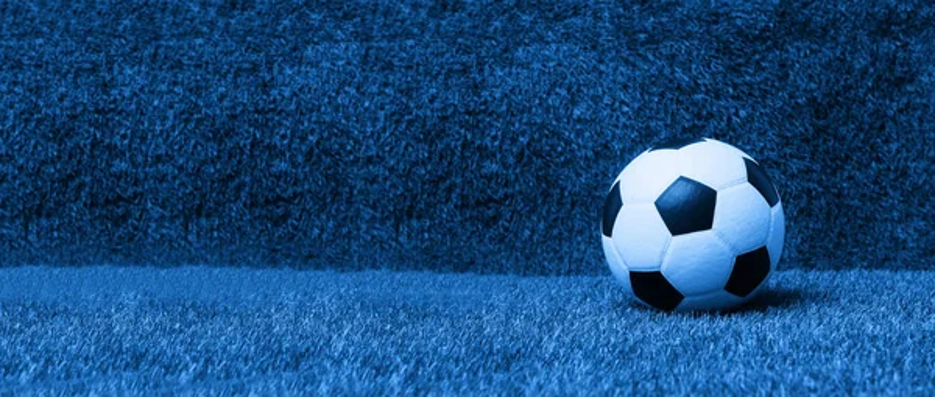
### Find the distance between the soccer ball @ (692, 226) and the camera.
Maybe 1.42 meters.

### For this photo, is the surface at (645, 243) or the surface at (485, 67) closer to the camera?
The surface at (645, 243), by the look of it.

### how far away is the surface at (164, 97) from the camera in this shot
2.04 meters or so.

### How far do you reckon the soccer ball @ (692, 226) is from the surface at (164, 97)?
They're about 1.02 meters apart.

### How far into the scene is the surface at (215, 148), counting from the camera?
It's 2.02 meters away.

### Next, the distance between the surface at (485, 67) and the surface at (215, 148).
roughly 0.47 meters

